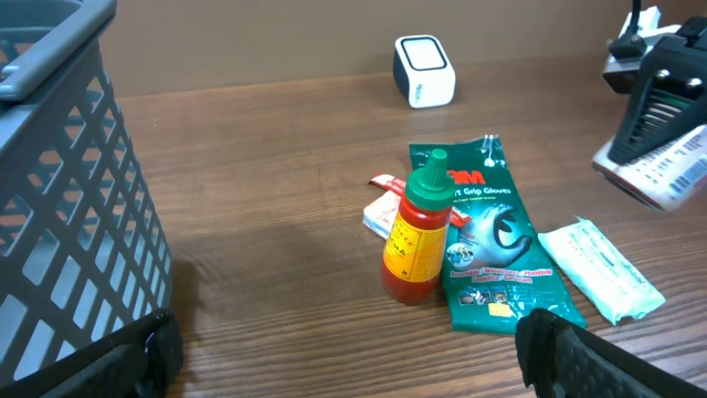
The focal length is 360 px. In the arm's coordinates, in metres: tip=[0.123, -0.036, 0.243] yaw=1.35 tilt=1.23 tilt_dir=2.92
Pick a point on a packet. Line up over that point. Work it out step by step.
Packet: at (608, 278)
Where the gripper would land: below the image
Offset right in the image ≈ 0.273 m
Offset up in the image ≈ 0.165 m
Image right, in the arm's axes = (cos(yaw), sin(yaw)) = (cos(1.35), sin(1.35)) = (0.219, 0.976)
Image up, in the arm's axes = (-sin(yaw), cos(yaw)) = (-0.976, 0.219)
Move = offset right × image right + offset up × image up = 0.273 × (0.219, 0.976) + 0.165 × (-0.976, 0.219) = (-0.101, 0.303) m
Target = tip + move = (0.123, -0.036) + (-0.101, 0.303) = (0.022, 0.267) m
Distance to move = √((-0.101)² + 0.303²) = 0.319 m
Lined up to begin with (within 0.02 m)? 0.319 ≥ 0.02, so no
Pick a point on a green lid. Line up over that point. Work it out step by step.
Green lid: at (431, 182)
Where the gripper would land: below the image
Offset right in the image ≈ 0.063 m
Offset up in the image ≈ 0.169 m
Image right, in the arm's axes = (cos(yaw), sin(yaw)) = (cos(1.35), sin(1.35)) = (0.219, 0.976)
Image up, in the arm's axes = (-sin(yaw), cos(yaw)) = (-0.976, 0.219)
Move = offset right × image right + offset up × image up = 0.063 × (0.219, 0.976) + 0.169 × (-0.976, 0.219) = (-0.151, 0.098) m
Target = tip + move = (0.123, -0.036) + (-0.151, 0.098) = (-0.028, 0.062) m
Distance to move = √((-0.151)² + 0.098²) = 0.180 m
Lined up to begin with (within 0.02 m)? 0.180 ≥ 0.02, so no
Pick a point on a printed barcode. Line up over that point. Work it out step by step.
Printed barcode: at (681, 180)
Where the gripper would land: below the image
Offset right in the image ≈ 0.225 m
Offset up in the image ≈ 0.140 m
Image right, in the arm's axes = (cos(yaw), sin(yaw)) = (cos(1.35), sin(1.35)) = (0.219, 0.976)
Image up, in the arm's axes = (-sin(yaw), cos(yaw)) = (-0.976, 0.219)
Move = offset right × image right + offset up × image up = 0.225 × (0.219, 0.976) + 0.140 × (-0.976, 0.219) = (-0.087, 0.250) m
Target = tip + move = (0.123, -0.036) + (-0.087, 0.250) = (0.036, 0.214) m
Distance to move = √((-0.087)² + 0.250²) = 0.265 m
Lined up to begin with (within 0.02 m)? 0.265 ≥ 0.02, so no
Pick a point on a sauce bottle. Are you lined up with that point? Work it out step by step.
Sauce bottle: at (413, 253)
Where the gripper would land: below the image
Offset right in the image ≈ 0.056 m
Offset up in the image ≈ 0.152 m
Image right, in the arm's axes = (cos(yaw), sin(yaw)) = (cos(1.35), sin(1.35)) = (0.219, 0.976)
Image up, in the arm's axes = (-sin(yaw), cos(yaw)) = (-0.976, 0.219)
Move = offset right × image right + offset up × image up = 0.056 × (0.219, 0.976) + 0.152 × (-0.976, 0.219) = (-0.136, 0.088) m
Target = tip + move = (0.123, -0.036) + (-0.136, 0.088) = (-0.013, 0.052) m
Distance to move = √((-0.136)² + 0.088²) = 0.162 m
Lined up (within 0.02 m)? 0.162 ≥ 0.02, so no
